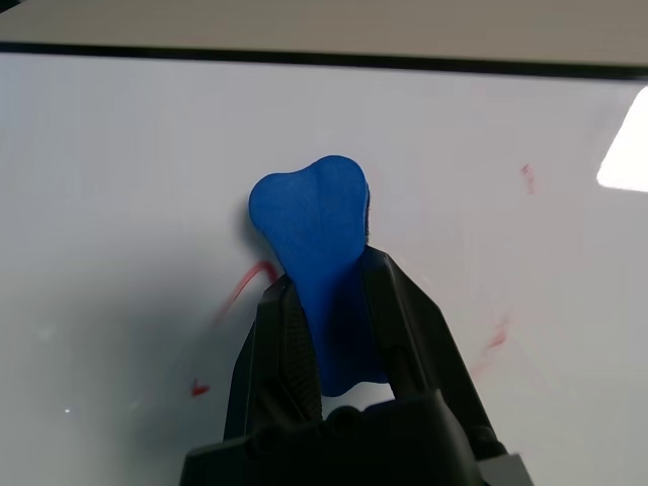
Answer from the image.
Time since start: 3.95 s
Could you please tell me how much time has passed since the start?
3.95 s

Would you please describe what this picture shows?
A gripper is holding an object with a lobed end against a white, shiny surface that has some smudged marks on it.

The point at 256,352 or the point at 353,236: which one is nearer the camera?
The point at 256,352

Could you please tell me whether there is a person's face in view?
No, there isn't.

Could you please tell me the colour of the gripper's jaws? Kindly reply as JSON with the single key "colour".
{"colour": "black"}

